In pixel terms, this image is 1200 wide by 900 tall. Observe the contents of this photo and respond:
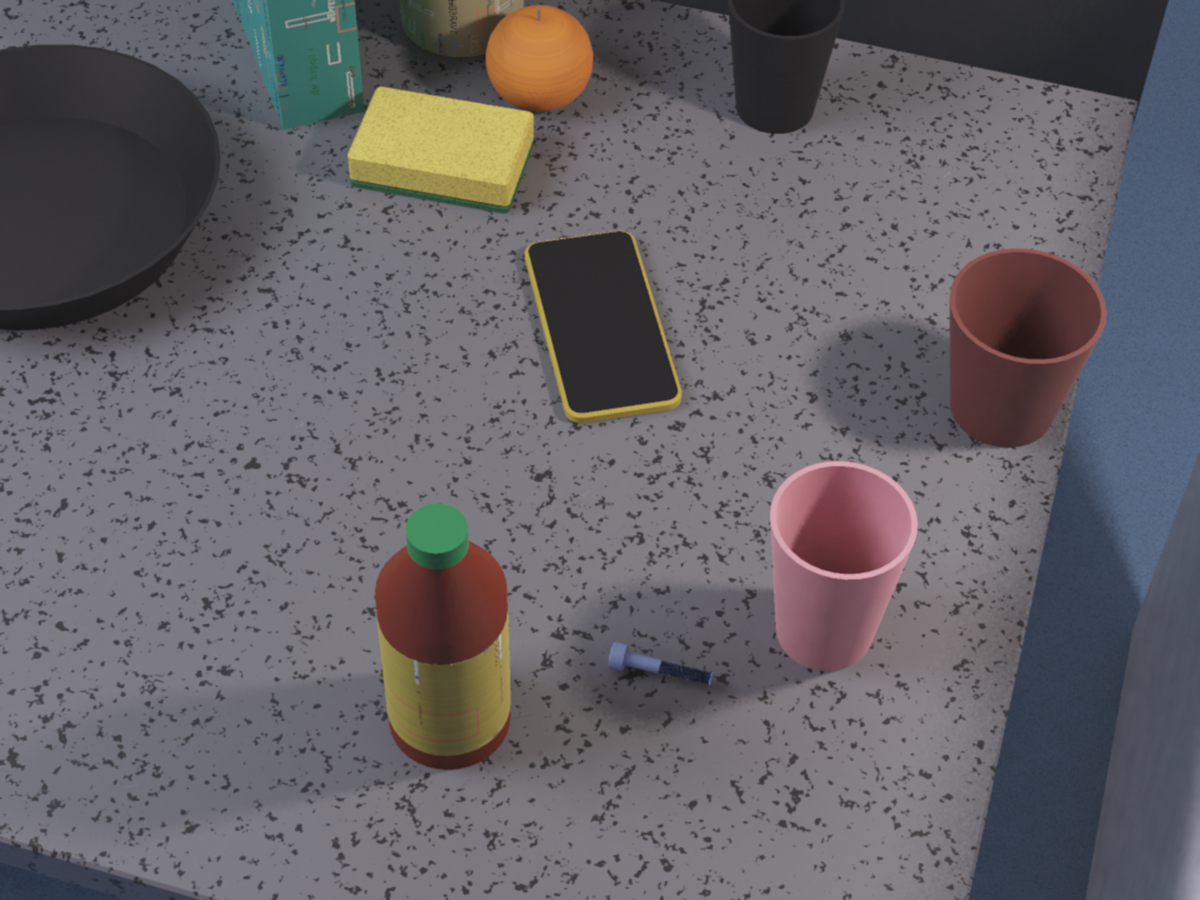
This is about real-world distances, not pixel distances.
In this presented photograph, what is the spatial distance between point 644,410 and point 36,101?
48.0 centimetres

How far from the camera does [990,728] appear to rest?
1180 millimetres

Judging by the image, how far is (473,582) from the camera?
3.481 feet

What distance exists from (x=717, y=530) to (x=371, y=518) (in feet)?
0.66

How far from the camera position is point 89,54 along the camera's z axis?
1445mm

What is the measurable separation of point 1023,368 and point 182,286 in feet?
1.73

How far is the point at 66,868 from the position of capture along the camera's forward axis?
3.707ft

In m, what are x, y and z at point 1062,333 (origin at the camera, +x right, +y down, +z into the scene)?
(0.277, -0.070, 1.296)

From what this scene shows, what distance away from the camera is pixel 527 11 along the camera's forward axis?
56.91 inches

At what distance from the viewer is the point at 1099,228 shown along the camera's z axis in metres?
1.42

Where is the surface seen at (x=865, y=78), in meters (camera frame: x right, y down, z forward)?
(0.185, -0.258, 1.506)

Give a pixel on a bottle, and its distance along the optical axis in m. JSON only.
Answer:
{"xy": [444, 643], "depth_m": 1.064}

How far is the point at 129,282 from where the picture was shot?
132.3 cm

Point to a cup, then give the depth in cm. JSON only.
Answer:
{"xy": [778, 63], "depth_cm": 141.0}

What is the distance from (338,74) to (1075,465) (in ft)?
3.08

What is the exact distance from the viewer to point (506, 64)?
4.710 feet

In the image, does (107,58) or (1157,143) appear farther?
(1157,143)

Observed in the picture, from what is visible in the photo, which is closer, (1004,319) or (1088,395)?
(1004,319)

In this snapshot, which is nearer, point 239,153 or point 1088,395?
point 239,153
